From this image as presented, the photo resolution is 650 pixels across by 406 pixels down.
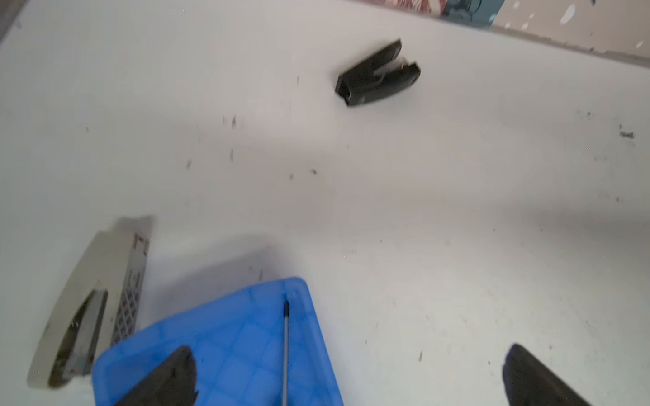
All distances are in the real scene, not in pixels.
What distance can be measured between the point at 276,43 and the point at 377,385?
14.26 inches

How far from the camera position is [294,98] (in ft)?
1.148

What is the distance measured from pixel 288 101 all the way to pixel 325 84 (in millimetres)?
50

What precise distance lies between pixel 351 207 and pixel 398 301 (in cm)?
9.6

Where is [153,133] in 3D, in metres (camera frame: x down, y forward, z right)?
(-0.066, 0.314, -0.169)

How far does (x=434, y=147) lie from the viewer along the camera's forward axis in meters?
0.353

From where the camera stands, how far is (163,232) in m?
0.284

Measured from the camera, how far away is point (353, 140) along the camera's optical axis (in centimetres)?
34.1

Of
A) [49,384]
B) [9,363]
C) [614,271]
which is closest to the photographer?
[49,384]

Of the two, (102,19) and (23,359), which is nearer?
(23,359)

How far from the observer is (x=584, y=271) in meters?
0.325

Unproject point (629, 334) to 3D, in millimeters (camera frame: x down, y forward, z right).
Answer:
(130, 308, 325)

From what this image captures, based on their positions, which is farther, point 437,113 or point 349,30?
point 349,30

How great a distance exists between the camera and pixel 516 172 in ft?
1.172

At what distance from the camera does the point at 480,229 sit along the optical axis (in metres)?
0.325

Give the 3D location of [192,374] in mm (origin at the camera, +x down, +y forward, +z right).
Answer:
(49, 100, -40)

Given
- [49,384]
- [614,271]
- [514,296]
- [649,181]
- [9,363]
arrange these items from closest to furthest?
[49,384] < [9,363] < [514,296] < [614,271] < [649,181]

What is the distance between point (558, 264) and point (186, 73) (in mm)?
458

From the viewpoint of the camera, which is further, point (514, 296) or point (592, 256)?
point (592, 256)

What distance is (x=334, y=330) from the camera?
0.902 feet

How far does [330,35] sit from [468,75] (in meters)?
0.197

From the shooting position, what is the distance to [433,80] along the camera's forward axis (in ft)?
1.273

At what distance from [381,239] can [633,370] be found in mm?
287
